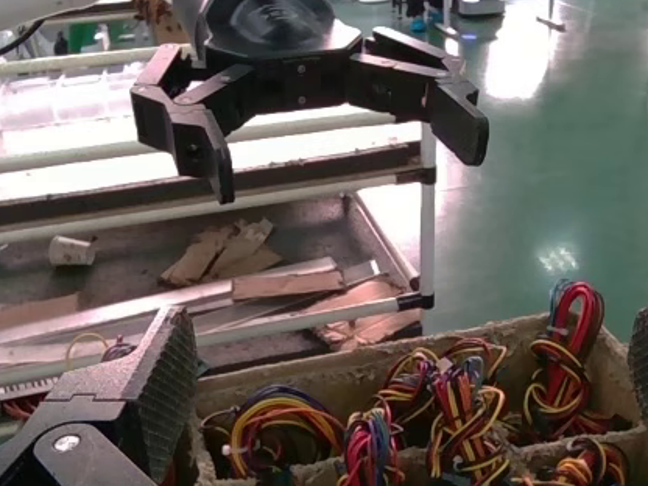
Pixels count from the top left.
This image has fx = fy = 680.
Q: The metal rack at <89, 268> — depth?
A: About 1.7 m.
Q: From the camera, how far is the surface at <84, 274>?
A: About 1.6 m.
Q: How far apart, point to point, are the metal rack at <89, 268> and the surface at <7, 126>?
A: About 0.4 m.
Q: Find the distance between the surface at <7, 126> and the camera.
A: About 1.4 m.
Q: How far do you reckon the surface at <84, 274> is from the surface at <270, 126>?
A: About 0.7 m.
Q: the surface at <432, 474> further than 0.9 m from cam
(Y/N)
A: N.
